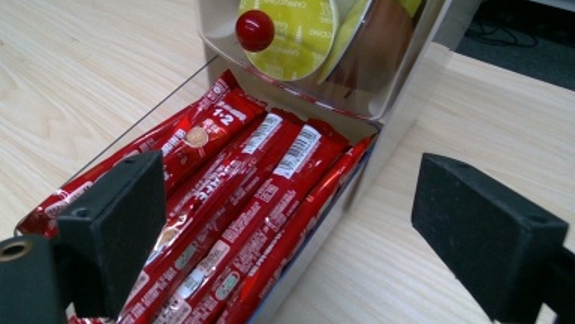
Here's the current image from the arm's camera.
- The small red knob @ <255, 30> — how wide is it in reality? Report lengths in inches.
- ~0.6 inches
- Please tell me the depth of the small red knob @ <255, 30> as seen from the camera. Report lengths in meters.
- ~0.137 meters
